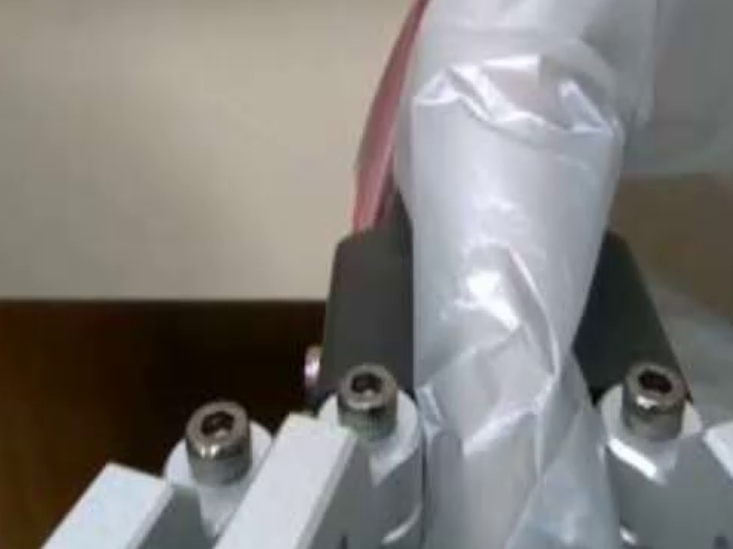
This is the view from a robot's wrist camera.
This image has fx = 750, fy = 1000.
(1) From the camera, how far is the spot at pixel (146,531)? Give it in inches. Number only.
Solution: 3
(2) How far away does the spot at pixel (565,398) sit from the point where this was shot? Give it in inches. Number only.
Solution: 4
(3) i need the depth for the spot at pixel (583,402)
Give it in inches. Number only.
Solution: 4
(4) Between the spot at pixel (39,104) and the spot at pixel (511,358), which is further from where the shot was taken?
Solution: spot at pixel (39,104)
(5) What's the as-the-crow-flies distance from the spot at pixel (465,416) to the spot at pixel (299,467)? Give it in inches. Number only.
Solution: 1
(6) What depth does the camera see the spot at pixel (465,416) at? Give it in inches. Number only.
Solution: 4
